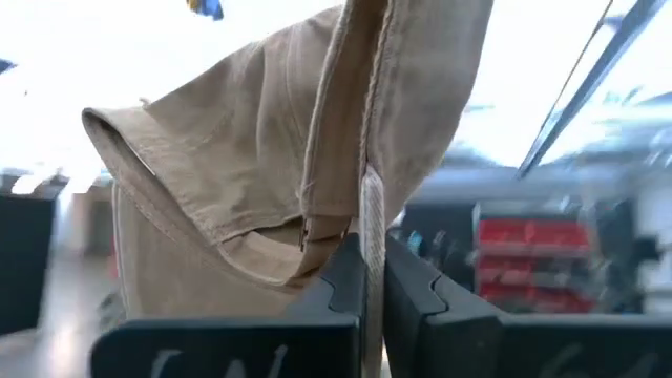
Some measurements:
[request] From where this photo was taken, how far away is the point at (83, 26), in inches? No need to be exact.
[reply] 104 in
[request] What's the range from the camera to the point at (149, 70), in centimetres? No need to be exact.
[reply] 282 cm
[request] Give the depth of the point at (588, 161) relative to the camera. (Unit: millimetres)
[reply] 4060 mm
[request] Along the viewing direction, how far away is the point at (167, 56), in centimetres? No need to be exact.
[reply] 279 cm
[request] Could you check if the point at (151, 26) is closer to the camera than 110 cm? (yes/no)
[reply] No
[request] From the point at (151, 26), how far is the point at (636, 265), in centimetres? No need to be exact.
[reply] 497 cm
